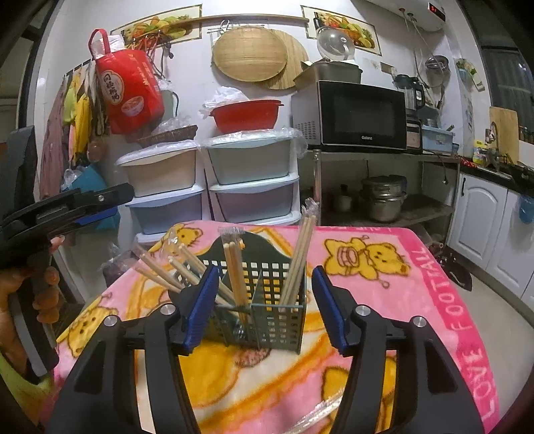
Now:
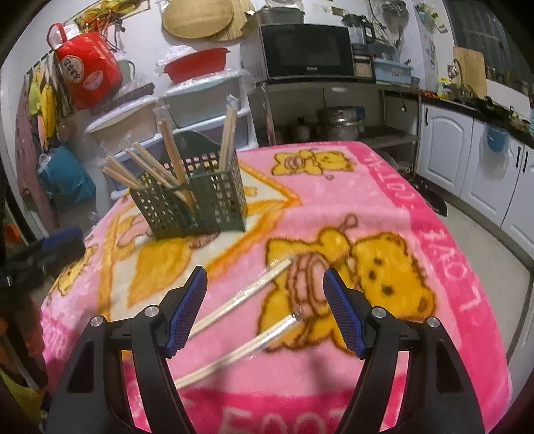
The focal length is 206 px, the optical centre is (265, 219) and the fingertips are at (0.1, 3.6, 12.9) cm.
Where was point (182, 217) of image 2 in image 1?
[230, 331]
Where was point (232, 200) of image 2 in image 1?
[295, 329]
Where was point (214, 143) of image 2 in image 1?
[278, 254]
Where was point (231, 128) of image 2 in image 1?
[303, 244]
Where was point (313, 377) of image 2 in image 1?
out of view
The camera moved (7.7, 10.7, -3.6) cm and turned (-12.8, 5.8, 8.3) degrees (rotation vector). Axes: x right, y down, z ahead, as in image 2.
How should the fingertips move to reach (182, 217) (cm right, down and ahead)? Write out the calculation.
Match in image 1: (230, 331)
Lens distortion: too large to triangulate
Estimated depth ~ 31.2 cm
Right of the camera ~ -13.2 cm
Down from the camera ~ -0.3 cm
Offset = (right, down, depth) - fingertips = (-13.2, -0.3, 31.2) - (0.1, 3.6, 12.9) = (-13.3, -3.9, 18.3) cm
Is that point where the fingertips would close? no
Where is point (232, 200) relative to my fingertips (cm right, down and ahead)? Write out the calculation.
Match in image 1: (295, 329)
Lens distortion: too large to triangulate
Estimated depth ~ 29.4 cm
Right of the camera = (x - centre x) * depth / focal length = (232 - 265) * 29.4 / 206 = -4.7 cm
Down from the camera = (y - centre y) * depth / focal length = (200 - 219) * 29.4 / 206 = -2.7 cm
Offset = (right, down, depth) - fingertips = (-4.7, -2.7, 29.4) - (0.1, 3.6, 12.9) = (-4.8, -6.3, 16.5) cm
Is that point where the fingertips would close? no
